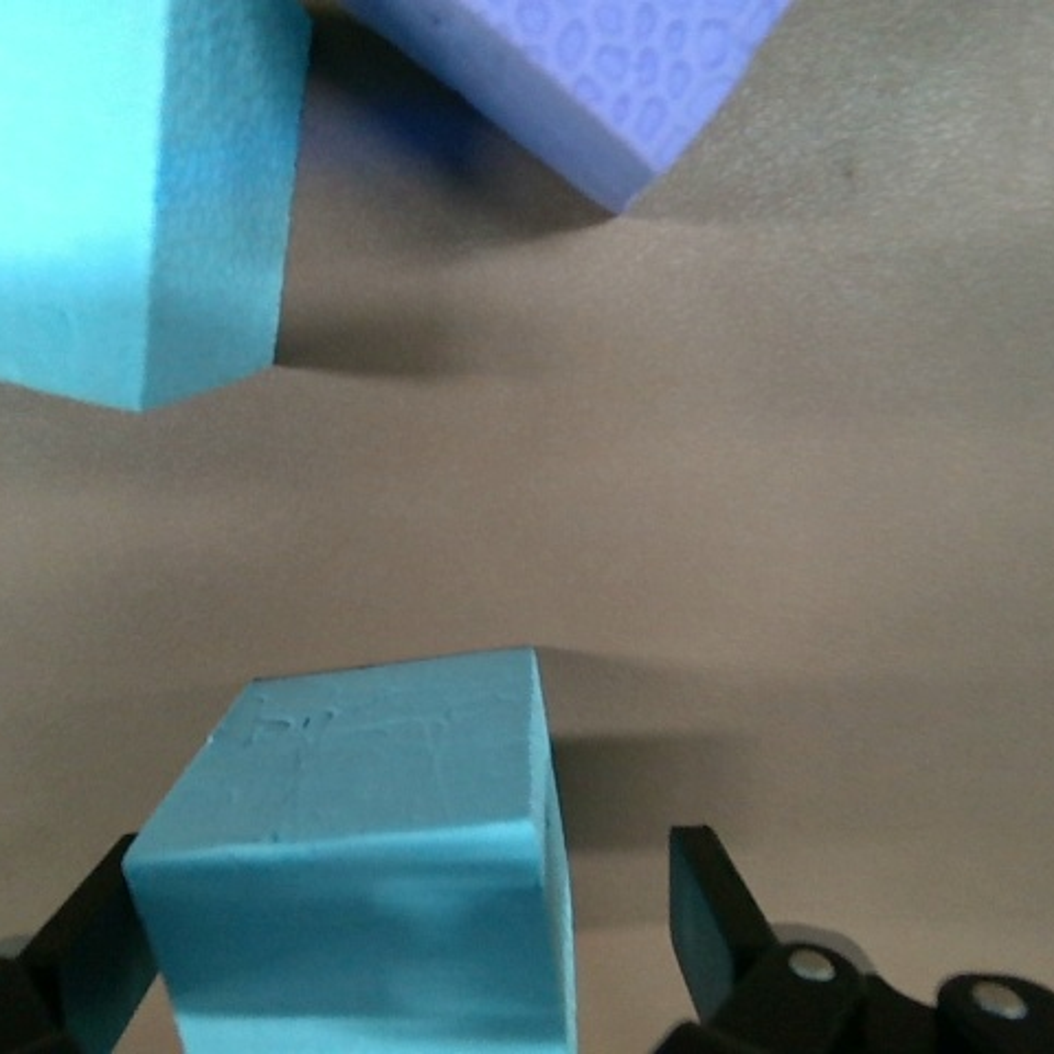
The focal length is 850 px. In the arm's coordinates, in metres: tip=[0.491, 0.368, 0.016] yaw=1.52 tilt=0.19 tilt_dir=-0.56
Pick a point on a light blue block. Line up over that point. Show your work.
Light blue block: at (365, 881)
Where the gripper would land: (421, 839)
Offset right in the image: about 0.000 m
Offset up in the image: about 0.025 m, after correcting for the viewing angle (in raw pixels, the point is below the landing spot)
Image right, in the arm's axes = (cos(yaw), sin(yaw)) = (cos(1.52), sin(1.52)) = (0.051, 0.999)
Image up, in the arm's axes = (-sin(yaw), cos(yaw)) = (-0.999, 0.051)
Move = offset right * image right + offset up * image up = 0.000 * (0.051, 0.999) + 0.025 * (-0.999, 0.051) = (-0.025, 0.001) m
New position = tip + move = (0.491, 0.368) + (-0.025, 0.001) = (0.466, 0.369) m
Distance to move = sqrt((-0.025)^2 + 0.001^2) = 0.025 m
Lined up before moving (within 0.02 m)? 0.025 >= 0.02, so no
